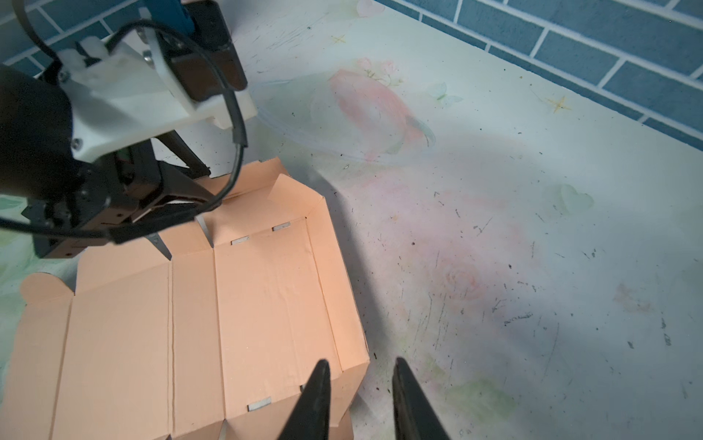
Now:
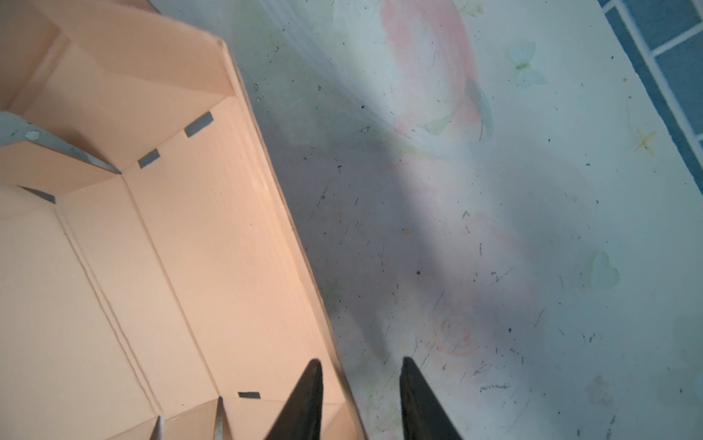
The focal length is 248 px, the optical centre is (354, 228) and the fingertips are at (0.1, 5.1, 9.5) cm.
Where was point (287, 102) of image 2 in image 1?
[294, 168]
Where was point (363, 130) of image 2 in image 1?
[345, 167]
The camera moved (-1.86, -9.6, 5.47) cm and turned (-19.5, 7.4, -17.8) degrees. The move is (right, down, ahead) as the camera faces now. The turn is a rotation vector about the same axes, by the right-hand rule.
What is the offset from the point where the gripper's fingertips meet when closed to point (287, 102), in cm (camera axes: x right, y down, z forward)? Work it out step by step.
In image 1: (294, 168)
Lens distortion: small
Corrected for the turn = (294, 168) rotated by (19.5, -7.4, 17.8) degrees = (286, 37)
Disparity in y = 37 - 102 = -65 px
Pixels from centre = 37 - 228 = -191 px
Depth = (focal length × move down - pixels from centre × move ahead) / disparity = (248 × (-9.6) - (-191) × 5.47) / (-65) = (-2380.8 - (-1044.77)) / (-65) = -1336.03 / (-65) = 20.6 cm
Right of the camera ≈ -5.7 cm
Down from the camera ≈ -9.7 cm
From the fingertips = (right, down, depth) - fingertips = (-5.7, -9.7, 20.6) - (0.1, 5.1, 9.5) = (-5.8, -14.8, 11.1) cm
Would the fingertips close on that exact spot? no
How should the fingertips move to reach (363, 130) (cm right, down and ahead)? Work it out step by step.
In image 1: (345, 167)
Lens distortion: small
Corrected for the turn = (345, 167) rotated by (19.5, -7.4, 17.8) degrees = (346, 60)
Disparity in y = 60 - 130 = -70 px
Pixels from centre = 60 - 228 = -168 px
Depth = (focal length × move down - pixels from centre × move ahead) / disparity = (248 × (-9.6) - (-168) × 5.47) / (-70) = (-2380.8 - (-918.96)) / (-70) = -1461.84 / (-70) = 20.9 cm
Right of the camera ≈ 0.7 cm
Down from the camera ≈ -7.7 cm
From the fingertips = (right, down, depth) - fingertips = (0.7, -7.7, 20.9) - (0.1, 5.1, 9.5) = (0.6, -12.8, 11.4) cm
Would the fingertips close on that exact spot? no
